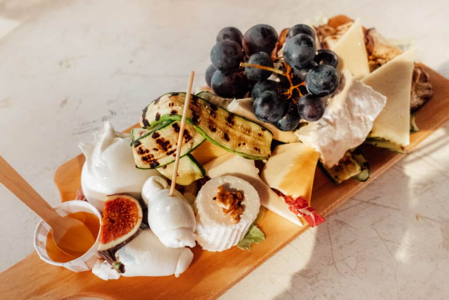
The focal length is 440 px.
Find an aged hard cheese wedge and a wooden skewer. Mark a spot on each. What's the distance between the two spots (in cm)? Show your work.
Aged hard cheese wedge: pixel (254, 180), depth ≈ 37.1 cm
Wooden skewer: pixel (181, 133), depth ≈ 32.5 cm
Gap across the image ≈ 6.9 cm
Depth gap = 37.1 − 32.5 = 4.6 cm
Total distance = √(gap across the image² + depth gap²) = √(6.9² + 4.6²) = 8.3 cm
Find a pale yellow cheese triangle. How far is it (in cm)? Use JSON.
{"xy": [395, 98], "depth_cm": 39.9}
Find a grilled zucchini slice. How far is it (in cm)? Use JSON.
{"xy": [212, 124], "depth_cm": 34.9}
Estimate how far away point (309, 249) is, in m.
0.415
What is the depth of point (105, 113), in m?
0.541
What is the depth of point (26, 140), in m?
0.524
